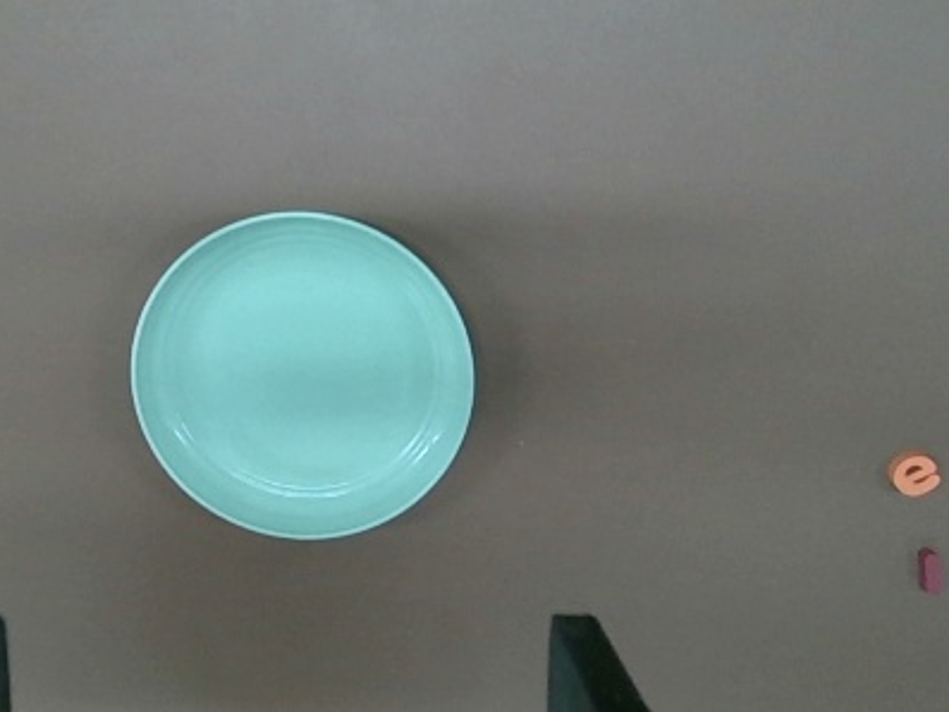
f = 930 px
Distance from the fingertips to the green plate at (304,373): 39 cm.
